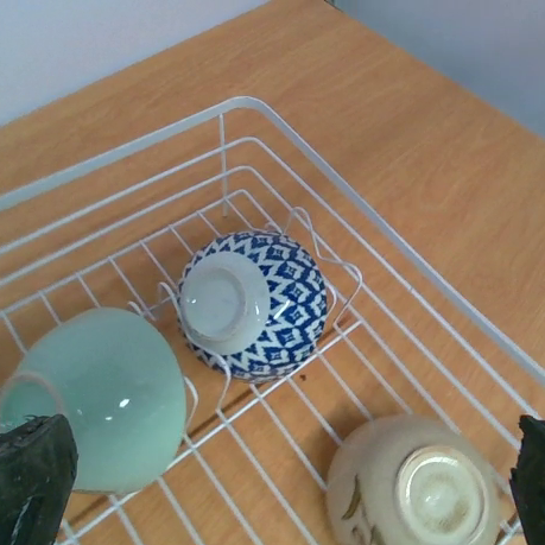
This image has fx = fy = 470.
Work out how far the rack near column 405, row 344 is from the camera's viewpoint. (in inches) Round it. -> That's 16 inches.
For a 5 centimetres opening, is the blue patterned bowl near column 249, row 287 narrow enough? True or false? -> False.
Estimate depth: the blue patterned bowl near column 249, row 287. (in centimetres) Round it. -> Estimated at 30 centimetres.
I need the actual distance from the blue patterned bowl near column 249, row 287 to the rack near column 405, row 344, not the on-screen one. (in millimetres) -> About 179 millimetres apart.
